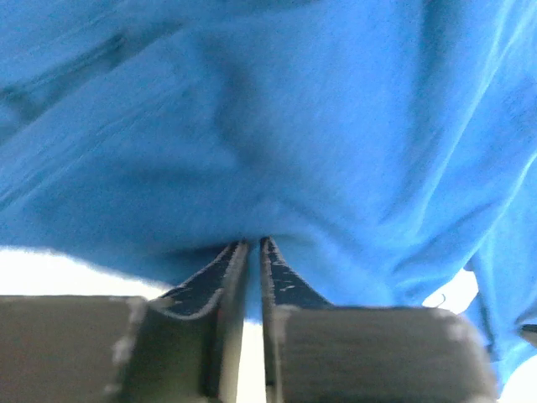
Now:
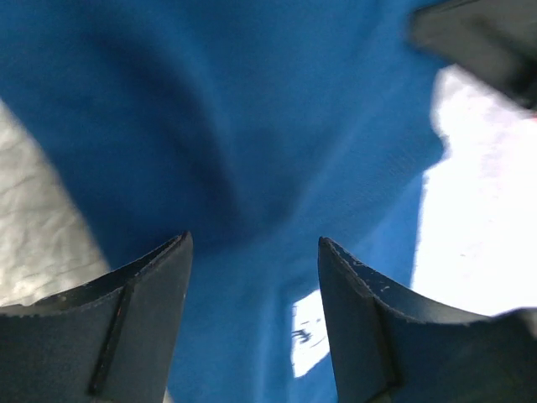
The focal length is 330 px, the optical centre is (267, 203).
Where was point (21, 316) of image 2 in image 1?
on the gripper
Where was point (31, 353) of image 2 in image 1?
on the gripper
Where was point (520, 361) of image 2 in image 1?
on the gripper
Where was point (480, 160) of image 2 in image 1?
out of view
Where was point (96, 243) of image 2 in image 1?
moved
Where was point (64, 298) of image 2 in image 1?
on the gripper
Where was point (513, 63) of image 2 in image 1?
out of view
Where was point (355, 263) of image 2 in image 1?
on the gripper
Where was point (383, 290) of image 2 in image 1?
on the gripper
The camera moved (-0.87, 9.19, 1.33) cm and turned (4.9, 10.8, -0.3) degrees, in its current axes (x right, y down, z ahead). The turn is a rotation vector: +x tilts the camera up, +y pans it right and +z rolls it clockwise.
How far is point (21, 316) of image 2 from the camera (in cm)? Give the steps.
Same point in image 1: it moves with the camera, so can't triangulate
Estimated depth ≈ 4.8 cm
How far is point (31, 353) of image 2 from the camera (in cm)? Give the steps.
Same point in image 1: it moves with the camera, so can't triangulate
Estimated depth ≈ 5.3 cm
